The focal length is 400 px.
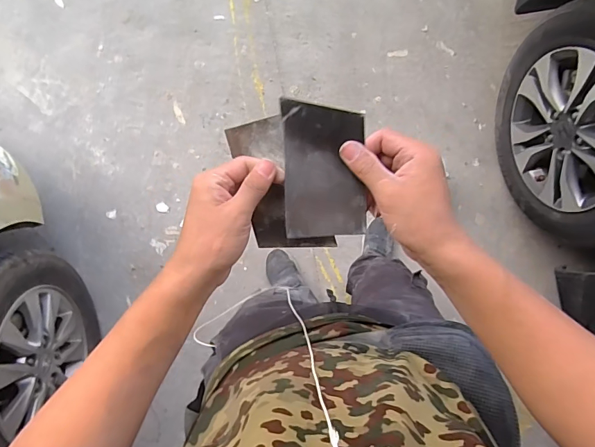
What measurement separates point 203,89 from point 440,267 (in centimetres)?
116.3

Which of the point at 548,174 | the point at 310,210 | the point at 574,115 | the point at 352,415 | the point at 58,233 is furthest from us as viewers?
the point at 58,233

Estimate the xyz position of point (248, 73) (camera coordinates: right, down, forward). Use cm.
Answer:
(-16.4, -50.5, 135.8)

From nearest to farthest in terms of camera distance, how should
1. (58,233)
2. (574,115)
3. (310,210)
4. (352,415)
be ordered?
(352,415) < (310,210) < (574,115) < (58,233)

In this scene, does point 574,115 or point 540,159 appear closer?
point 574,115

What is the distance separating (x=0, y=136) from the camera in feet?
4.215

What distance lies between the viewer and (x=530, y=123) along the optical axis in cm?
123.5

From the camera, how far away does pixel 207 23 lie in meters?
1.364

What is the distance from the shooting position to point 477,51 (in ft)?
4.661

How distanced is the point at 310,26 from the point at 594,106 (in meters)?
0.873

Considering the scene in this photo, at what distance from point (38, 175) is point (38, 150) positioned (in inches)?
3.33

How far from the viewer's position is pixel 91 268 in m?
1.332

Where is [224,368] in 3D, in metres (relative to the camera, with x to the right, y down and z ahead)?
(-0.091, 0.180, 0.500)

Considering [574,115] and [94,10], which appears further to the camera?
[94,10]

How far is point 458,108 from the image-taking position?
4.624 feet

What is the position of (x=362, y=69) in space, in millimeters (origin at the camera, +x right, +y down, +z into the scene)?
(224, -533, 1395)

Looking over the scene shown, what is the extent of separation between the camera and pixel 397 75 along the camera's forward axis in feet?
4.584

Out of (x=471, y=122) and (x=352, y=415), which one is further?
(x=471, y=122)

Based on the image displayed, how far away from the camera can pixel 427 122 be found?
1406 mm

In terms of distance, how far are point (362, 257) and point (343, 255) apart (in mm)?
94

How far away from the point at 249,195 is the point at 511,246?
1.341 m

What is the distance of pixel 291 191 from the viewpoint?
0.374 m

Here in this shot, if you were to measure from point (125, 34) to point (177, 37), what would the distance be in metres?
0.169
